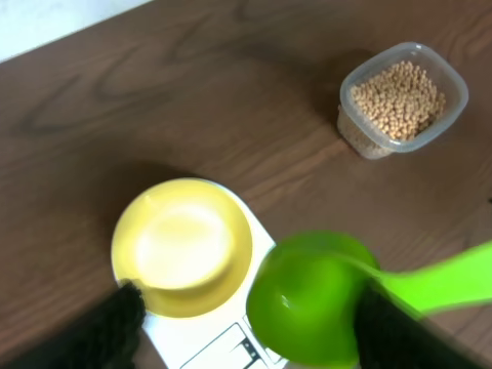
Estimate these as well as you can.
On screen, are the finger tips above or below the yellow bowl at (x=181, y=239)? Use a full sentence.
In the image, the finger tips are below the yellow bowl at (x=181, y=239).
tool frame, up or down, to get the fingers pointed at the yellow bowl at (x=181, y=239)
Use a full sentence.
In the gripper's frame, pointing straight at the yellow bowl at (x=181, y=239) requires the gripper to move down.
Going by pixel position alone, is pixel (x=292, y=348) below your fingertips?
Yes.
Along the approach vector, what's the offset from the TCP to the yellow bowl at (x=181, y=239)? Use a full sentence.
Only counting the approach direction, the yellow bowl at (x=181, y=239) is forward of the fingertip plane by 19.6cm.
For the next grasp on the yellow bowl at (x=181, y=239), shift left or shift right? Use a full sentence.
Aligning the TCP with the yellow bowl at (x=181, y=239) requires a shift to the left.
